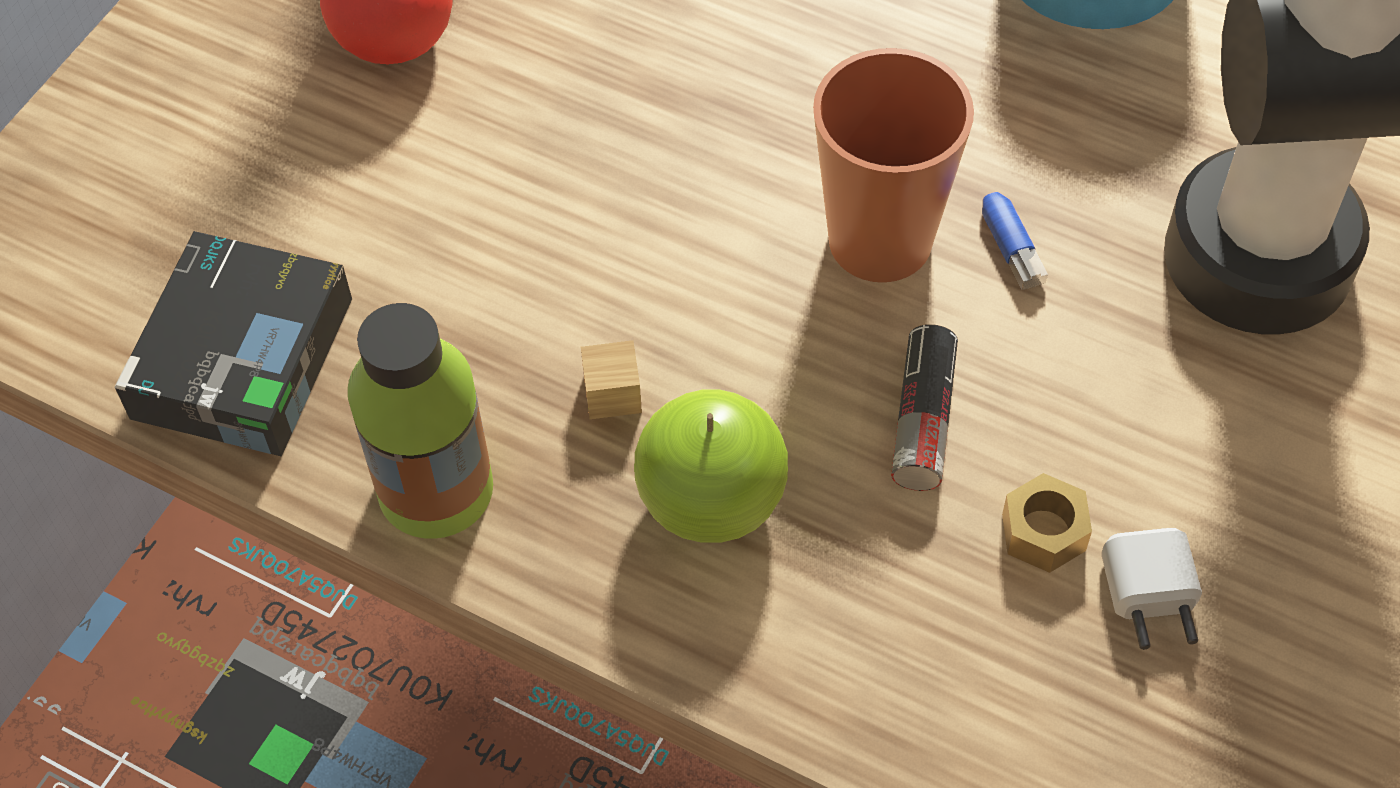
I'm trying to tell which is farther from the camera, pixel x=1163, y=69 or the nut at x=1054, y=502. pixel x=1163, y=69
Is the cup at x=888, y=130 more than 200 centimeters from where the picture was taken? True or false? false
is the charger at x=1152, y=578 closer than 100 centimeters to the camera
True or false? true
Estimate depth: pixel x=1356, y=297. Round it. 91 centimeters
